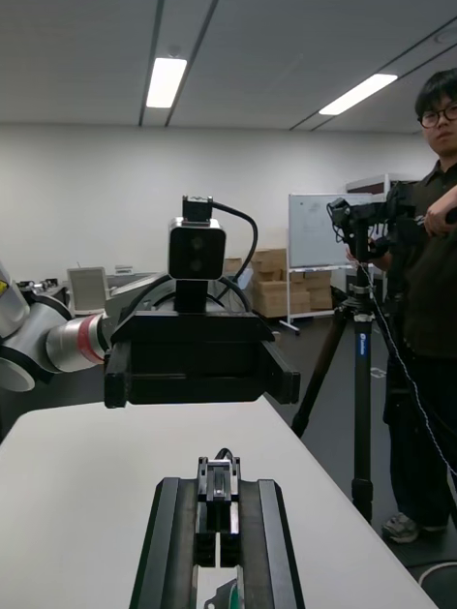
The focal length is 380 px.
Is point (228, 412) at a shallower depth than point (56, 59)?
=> yes
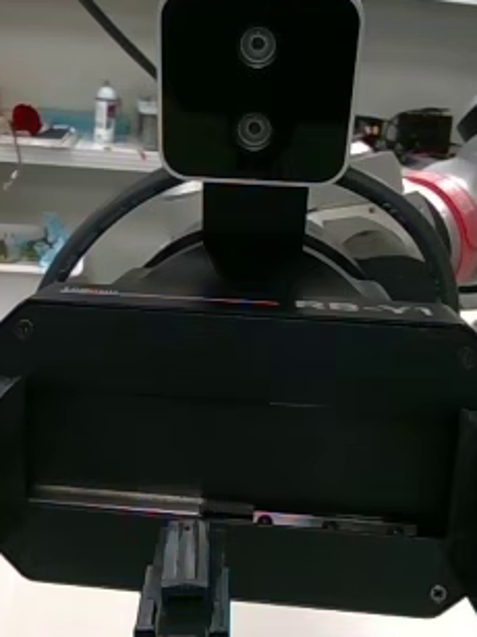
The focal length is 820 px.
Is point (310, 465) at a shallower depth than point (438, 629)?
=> yes
